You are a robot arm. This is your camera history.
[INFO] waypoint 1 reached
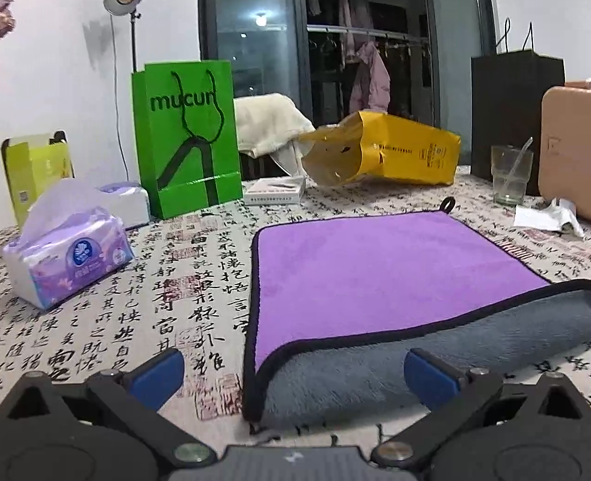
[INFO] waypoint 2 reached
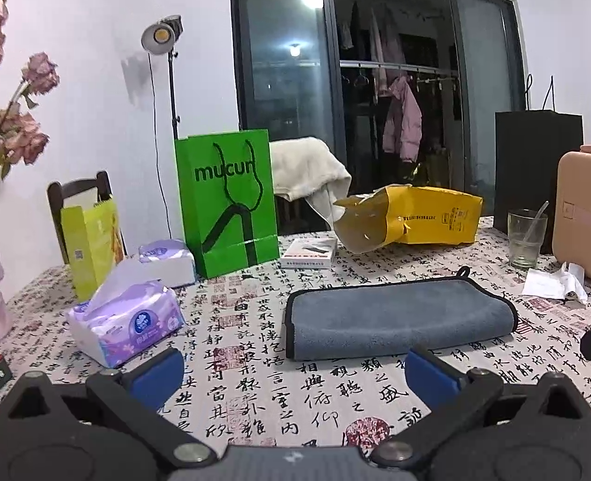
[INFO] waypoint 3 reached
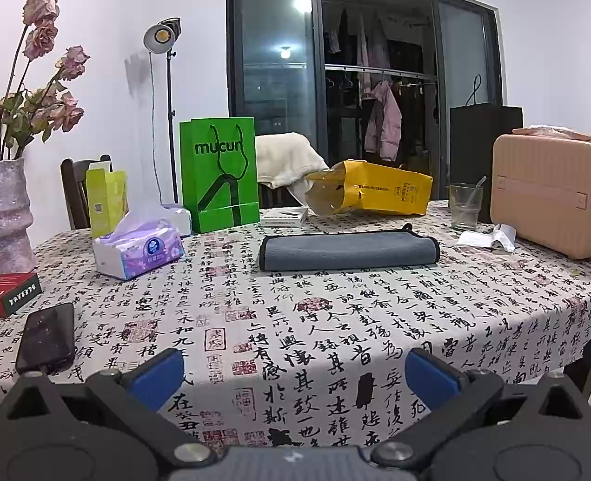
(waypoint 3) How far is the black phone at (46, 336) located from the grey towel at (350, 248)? Roughly 45.4 cm.
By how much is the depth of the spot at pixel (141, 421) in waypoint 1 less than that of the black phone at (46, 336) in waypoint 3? 25.2 cm.
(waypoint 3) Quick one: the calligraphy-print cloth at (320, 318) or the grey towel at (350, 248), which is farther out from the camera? The grey towel.
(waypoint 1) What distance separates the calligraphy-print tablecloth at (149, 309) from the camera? Roughly 28.9 cm.
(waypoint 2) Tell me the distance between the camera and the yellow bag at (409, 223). Roughly 61.6 cm.
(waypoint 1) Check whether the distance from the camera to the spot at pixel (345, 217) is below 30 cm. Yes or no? No.
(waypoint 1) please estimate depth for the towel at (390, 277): Roughly 31.2 cm.
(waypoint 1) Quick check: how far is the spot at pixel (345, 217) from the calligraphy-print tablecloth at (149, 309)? Roughly 29.9 cm.
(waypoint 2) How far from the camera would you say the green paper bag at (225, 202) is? Roughly 64.4 cm.
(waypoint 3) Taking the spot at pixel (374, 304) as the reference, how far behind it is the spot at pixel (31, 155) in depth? Roughly 34.1 cm.
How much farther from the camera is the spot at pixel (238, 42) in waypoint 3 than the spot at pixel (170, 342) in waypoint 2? 168.5 cm.
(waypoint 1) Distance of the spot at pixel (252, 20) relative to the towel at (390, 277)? Roughly 219.7 cm.
